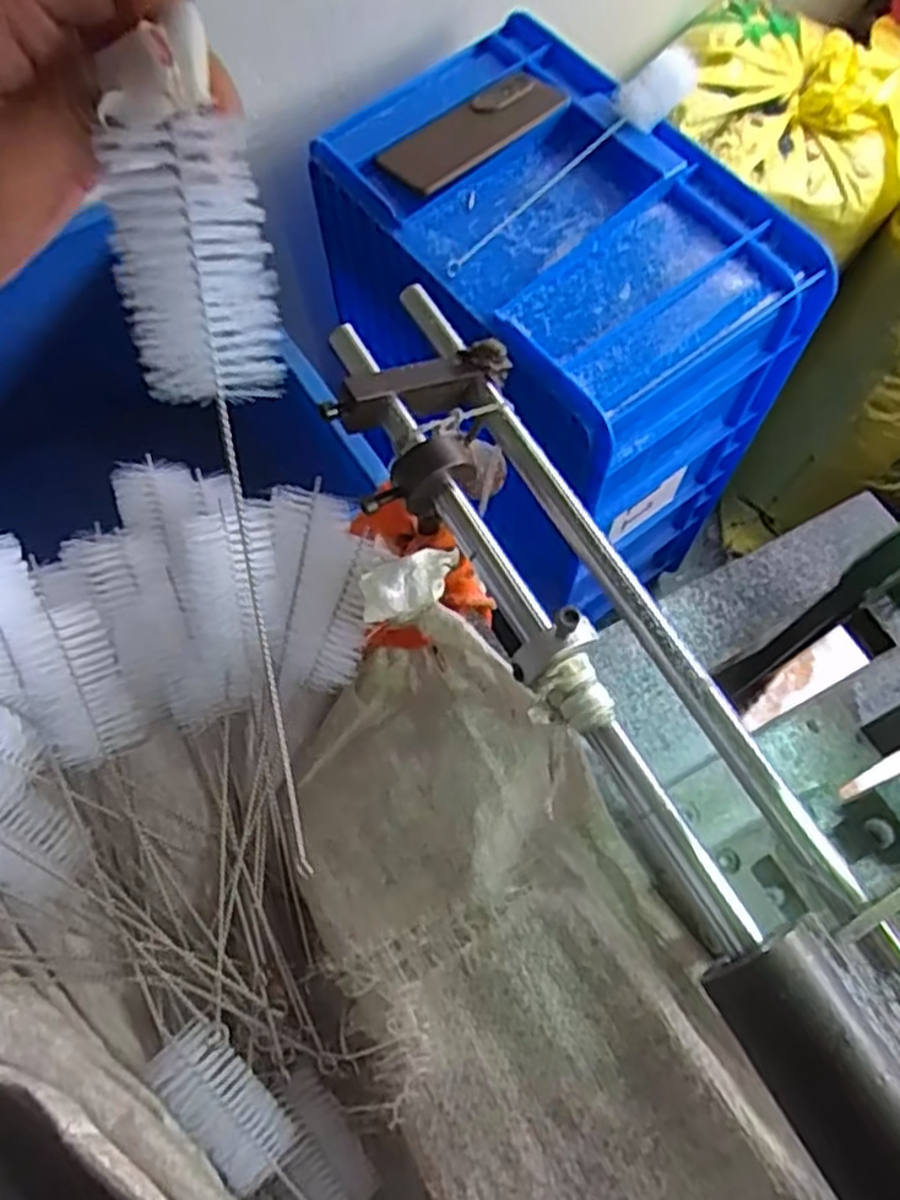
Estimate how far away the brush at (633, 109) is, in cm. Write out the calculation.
Edge pixels: (449, 276), (692, 57)
Physical size across the view ≈ 27.9 cm
Apparent size = √((692 − 449)² + (276 − 57)²) = 327 px
Focal length ≈ 830 px
Depth = focal length × physical size / apparent size = 830 × 27.9 / 327 = 70.8 cm
